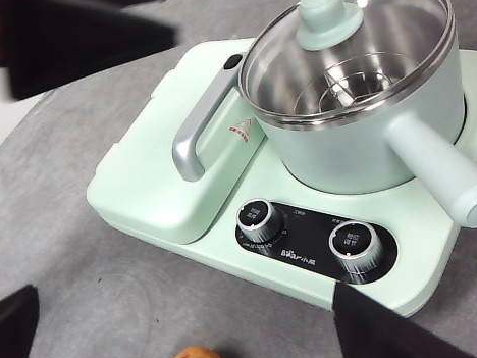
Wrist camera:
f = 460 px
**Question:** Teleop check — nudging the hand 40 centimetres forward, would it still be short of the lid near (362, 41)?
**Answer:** No

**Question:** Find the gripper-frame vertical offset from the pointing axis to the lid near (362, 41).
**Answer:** Up: 4.9 centimetres

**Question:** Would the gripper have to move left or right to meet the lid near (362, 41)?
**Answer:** Right

